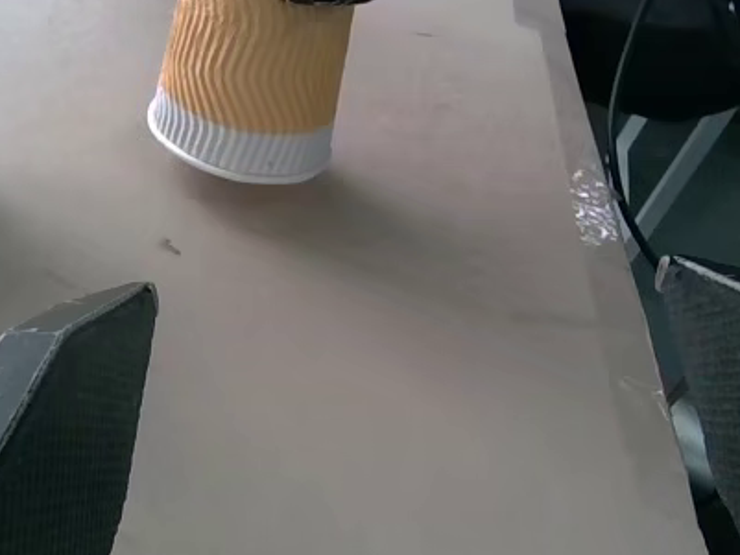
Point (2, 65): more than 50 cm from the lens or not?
no

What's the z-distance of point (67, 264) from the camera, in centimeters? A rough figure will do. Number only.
22

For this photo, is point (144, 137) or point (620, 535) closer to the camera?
point (620, 535)

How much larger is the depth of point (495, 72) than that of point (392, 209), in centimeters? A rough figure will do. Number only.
14

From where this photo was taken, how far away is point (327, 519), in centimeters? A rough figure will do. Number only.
18

